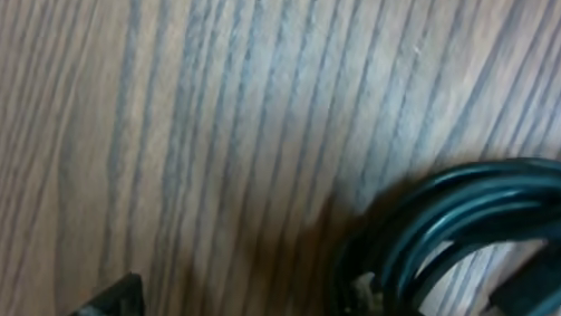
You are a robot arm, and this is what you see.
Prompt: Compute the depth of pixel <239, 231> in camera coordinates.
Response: Its depth is about 12.3 centimeters.

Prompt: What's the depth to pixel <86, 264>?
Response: Roughly 12.8 centimeters.

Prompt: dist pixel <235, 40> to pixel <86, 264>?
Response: Roughly 9.6 centimeters.

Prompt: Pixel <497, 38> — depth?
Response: Pixel <497, 38> sits about 11.6 centimeters away.

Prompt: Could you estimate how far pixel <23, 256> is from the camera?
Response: About 12.9 centimeters from the camera.

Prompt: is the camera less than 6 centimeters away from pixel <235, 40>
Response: No

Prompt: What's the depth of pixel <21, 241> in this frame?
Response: 12.9 centimeters.

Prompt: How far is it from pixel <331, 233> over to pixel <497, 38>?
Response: About 8.0 centimeters.

